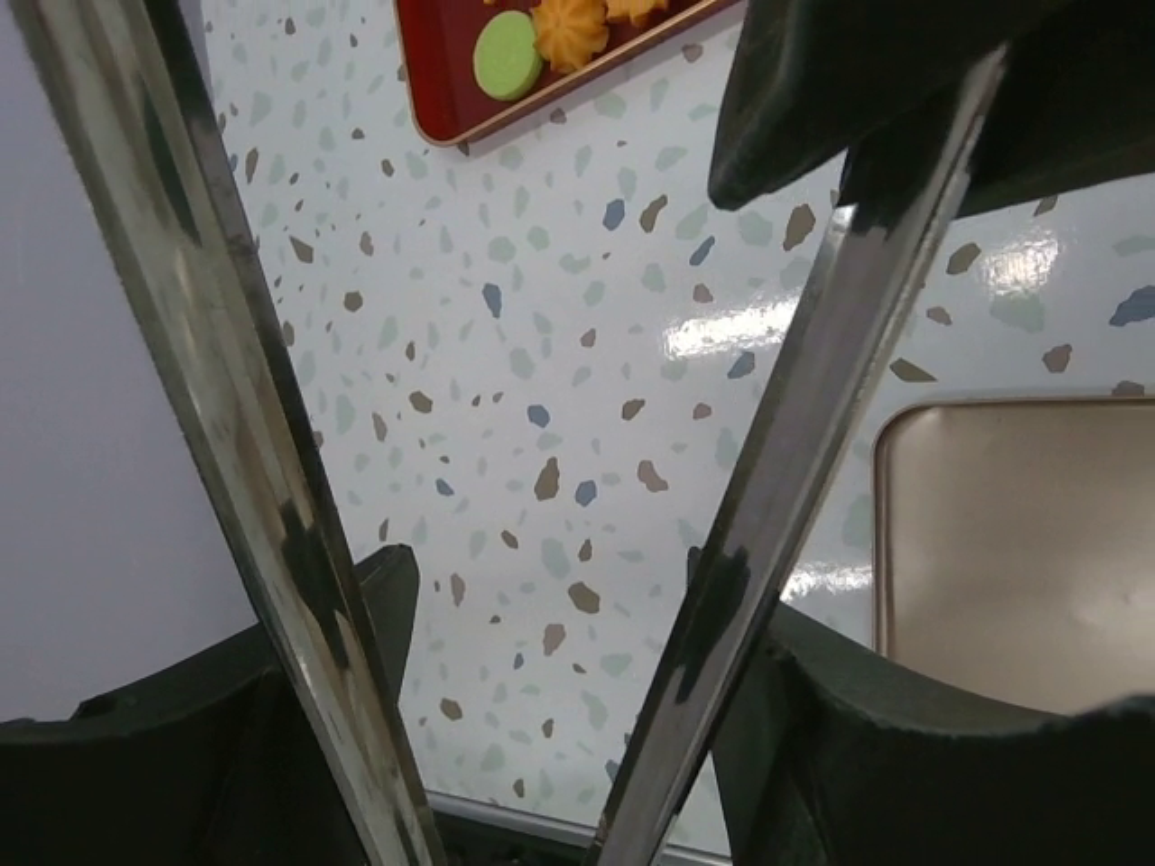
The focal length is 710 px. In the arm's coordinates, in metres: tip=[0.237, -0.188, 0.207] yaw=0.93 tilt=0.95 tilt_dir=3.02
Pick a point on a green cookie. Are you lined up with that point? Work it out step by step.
Green cookie: at (508, 62)
Spot straight below the gripper: (815, 473)
Error right in the picture ≈ -0.162 m
Error up in the picture ≈ 0.211 m
Picture right, in the arm's axes = (cos(yaw), sin(yaw)) = (cos(0.93), sin(0.93)) = (0.598, 0.802)
Picture up, in the arm's axes = (-sin(yaw), cos(yaw)) = (-0.802, 0.598)
Move = error right · picture right + error up · picture up = -0.162 · (0.598, 0.802) + 0.211 · (-0.802, 0.598) = (-0.266, -0.004) m
New position = tip + move = (0.237, -0.188) + (-0.266, -0.004) = (-0.029, -0.192) m
Length of the move = √((-0.266)² + (-0.004)²) = 0.266 m
Lined up (within 0.02 m)? 0.266 ≥ 0.02, so no
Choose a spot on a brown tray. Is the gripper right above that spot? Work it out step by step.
Brown tray: at (1016, 506)
Spot straight below the gripper: (815, 473)
Error right in the picture ≈ 0.077 m
Error up in the picture ≈ -0.008 m
Picture right, in the arm's axes = (cos(yaw), sin(yaw)) = (cos(0.93), sin(0.93)) = (0.598, 0.802)
Picture up, in the arm's axes = (-sin(yaw), cos(yaw)) = (-0.802, 0.598)
Move = error right · picture right + error up · picture up = 0.077 · (0.598, 0.802) + (-0.008) · (-0.802, 0.598) = (0.052, 0.057) m
New position = tip + move = (0.237, -0.188) + (0.052, 0.057) = (0.289, -0.131) m
Length of the move = √(0.052² + 0.057²) = 0.077 m
Lined up (within 0.02 m)? 0.077 ≥ 0.02, so no
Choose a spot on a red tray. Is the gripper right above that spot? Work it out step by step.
Red tray: at (439, 31)
Spot straight below the gripper: (815, 473)
Error right in the picture ≈ -0.221 m
Error up in the picture ≈ 0.247 m
Picture right, in the arm's axes = (cos(yaw), sin(yaw)) = (cos(0.93), sin(0.93)) = (0.598, 0.802)
Picture up, in the arm's axes = (-sin(yaw), cos(yaw)) = (-0.802, 0.598)
Move = error right · picture right + error up · picture up = -0.221 · (0.598, 0.802) + 0.247 · (-0.802, 0.598) = (-0.330, -0.030) m
New position = tip + move = (0.237, -0.188) + (-0.330, -0.030) = (-0.093, -0.218) m
Length of the move = √((-0.330)² + (-0.030)²) = 0.331 m
Lined up (within 0.02 m)? 0.331 ≥ 0.02, so no
